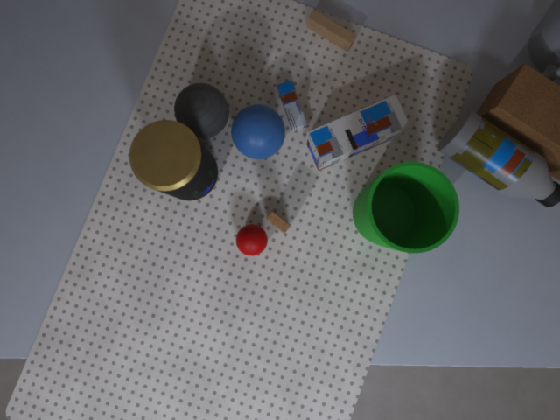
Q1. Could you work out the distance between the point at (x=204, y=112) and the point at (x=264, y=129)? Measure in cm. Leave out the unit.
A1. 7.3

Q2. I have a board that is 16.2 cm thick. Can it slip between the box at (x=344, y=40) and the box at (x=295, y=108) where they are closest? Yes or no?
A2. no

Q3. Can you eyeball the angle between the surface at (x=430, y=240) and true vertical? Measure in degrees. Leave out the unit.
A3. 2

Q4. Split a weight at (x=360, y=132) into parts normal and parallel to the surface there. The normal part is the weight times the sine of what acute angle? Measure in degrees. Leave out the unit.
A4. 90

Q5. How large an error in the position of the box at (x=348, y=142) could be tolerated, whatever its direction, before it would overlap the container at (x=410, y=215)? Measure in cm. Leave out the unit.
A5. 4.1

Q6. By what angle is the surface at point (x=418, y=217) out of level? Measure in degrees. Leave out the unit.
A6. 85

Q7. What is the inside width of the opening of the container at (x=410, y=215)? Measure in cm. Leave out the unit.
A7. 8.5

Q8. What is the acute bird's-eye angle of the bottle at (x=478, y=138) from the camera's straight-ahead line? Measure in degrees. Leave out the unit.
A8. 55

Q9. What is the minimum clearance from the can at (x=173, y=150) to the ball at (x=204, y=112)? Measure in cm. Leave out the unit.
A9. 0.5

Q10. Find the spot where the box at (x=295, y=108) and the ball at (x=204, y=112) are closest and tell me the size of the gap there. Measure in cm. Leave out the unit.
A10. 7.1

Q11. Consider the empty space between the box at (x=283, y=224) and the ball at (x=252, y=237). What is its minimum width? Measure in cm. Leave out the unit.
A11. 1.2

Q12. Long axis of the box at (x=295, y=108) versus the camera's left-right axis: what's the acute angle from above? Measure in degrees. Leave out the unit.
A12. 71

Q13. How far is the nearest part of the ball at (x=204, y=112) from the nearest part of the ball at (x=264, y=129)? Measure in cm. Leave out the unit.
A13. 0.9

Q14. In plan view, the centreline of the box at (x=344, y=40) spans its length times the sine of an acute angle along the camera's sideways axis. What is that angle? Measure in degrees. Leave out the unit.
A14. 57

